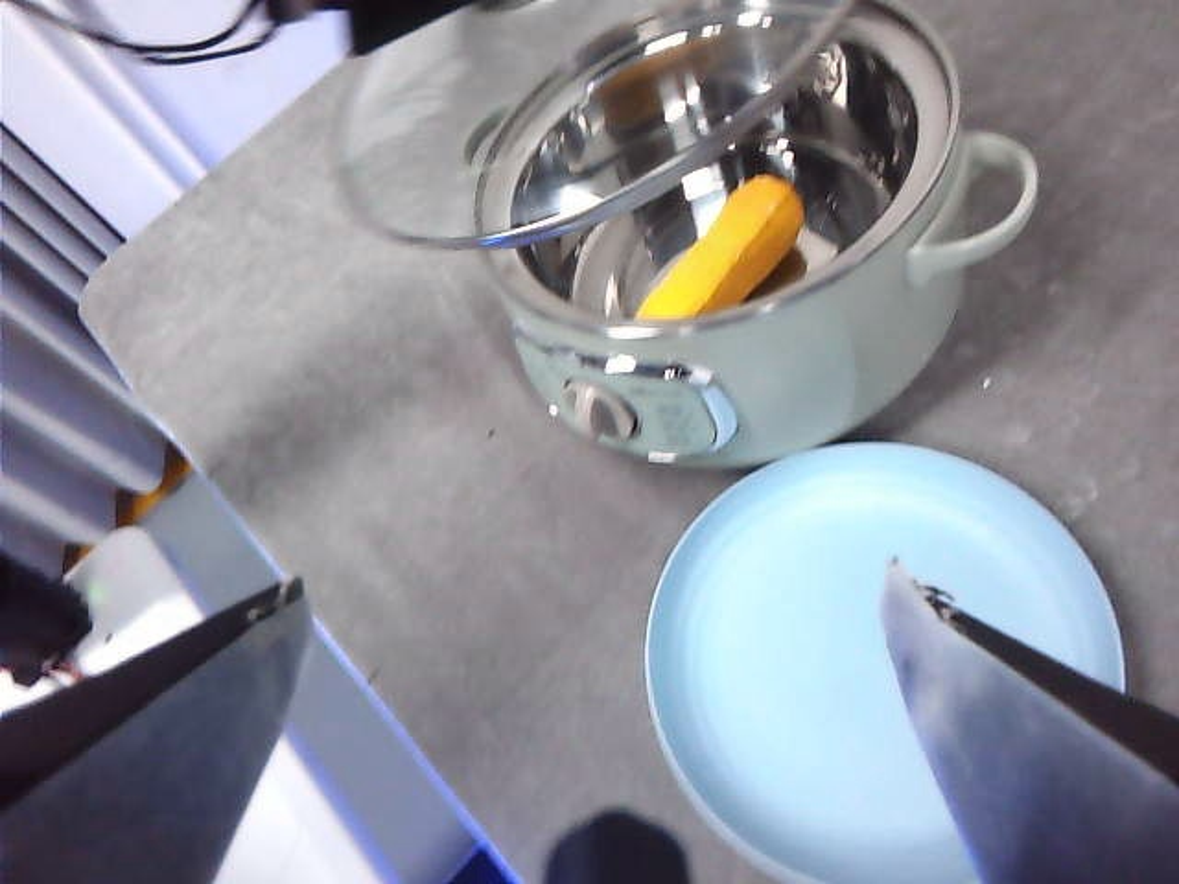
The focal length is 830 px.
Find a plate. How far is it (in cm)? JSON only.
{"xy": [783, 732], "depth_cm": 38.0}
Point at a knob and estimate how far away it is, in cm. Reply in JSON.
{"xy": [599, 413], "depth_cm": 39.9}
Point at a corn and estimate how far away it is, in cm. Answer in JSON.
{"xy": [756, 229], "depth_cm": 42.7}
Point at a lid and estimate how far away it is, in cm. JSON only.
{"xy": [579, 102], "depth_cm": 47.2}
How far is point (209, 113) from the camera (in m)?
1.39
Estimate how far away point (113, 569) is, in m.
0.57
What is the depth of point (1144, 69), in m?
0.53
